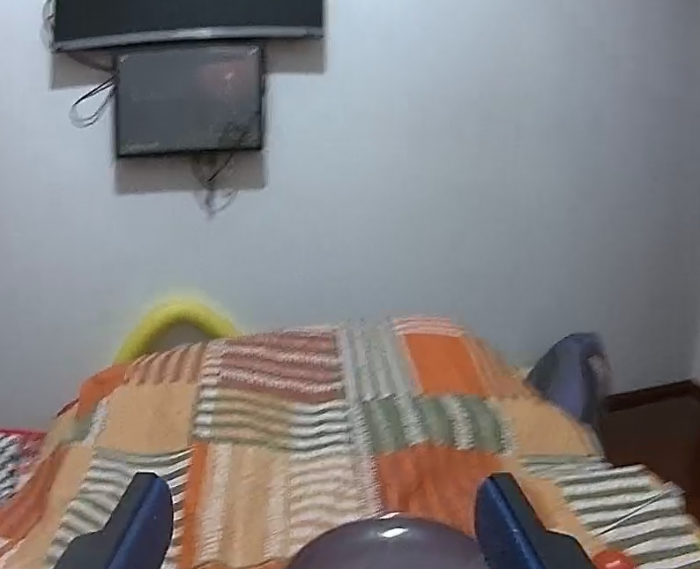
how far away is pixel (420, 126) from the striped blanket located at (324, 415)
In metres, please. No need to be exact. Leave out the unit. 1.1
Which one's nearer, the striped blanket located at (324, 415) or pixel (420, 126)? striped blanket located at (324, 415)
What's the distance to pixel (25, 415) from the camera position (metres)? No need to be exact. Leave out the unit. 1.4
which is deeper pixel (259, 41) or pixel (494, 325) pixel (494, 325)
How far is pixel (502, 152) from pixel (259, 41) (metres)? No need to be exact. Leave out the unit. 0.8
